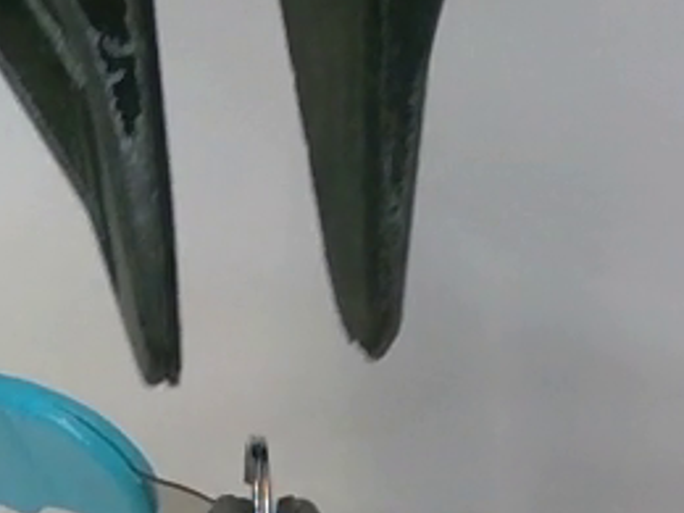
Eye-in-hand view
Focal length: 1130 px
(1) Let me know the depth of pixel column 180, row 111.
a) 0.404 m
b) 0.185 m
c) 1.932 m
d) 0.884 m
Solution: a)
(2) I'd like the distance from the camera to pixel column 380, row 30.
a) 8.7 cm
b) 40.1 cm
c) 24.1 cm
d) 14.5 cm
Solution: d)
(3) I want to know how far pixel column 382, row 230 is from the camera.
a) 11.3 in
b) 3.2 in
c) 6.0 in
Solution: c)
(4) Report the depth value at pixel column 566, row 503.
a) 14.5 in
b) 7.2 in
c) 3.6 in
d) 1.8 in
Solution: a)
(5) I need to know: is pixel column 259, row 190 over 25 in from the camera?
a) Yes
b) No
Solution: b)
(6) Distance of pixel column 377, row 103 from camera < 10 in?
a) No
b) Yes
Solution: b)
